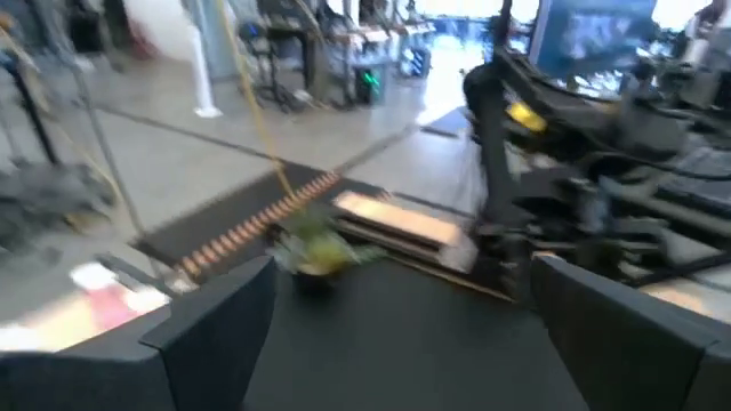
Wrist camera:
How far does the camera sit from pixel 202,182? 2.79 metres
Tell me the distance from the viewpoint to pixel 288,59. 4.98 metres
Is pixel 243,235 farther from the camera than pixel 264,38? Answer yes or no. no
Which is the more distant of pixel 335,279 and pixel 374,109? pixel 374,109
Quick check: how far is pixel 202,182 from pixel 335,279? 2.49 metres
